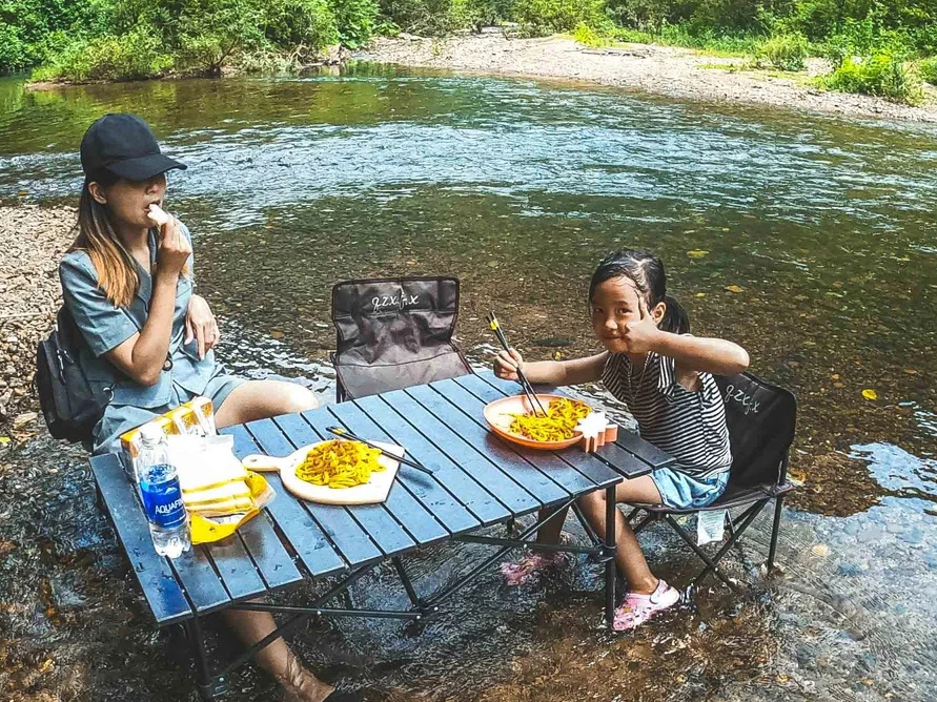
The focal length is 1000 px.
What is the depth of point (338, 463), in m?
3.580
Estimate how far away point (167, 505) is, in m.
3.029
